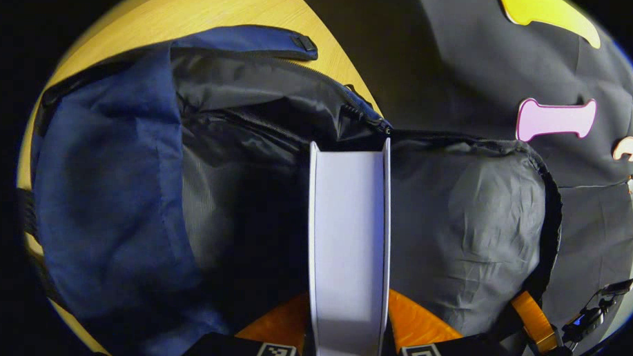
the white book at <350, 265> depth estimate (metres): 0.09
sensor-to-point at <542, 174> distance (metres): 0.13
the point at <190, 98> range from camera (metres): 0.11
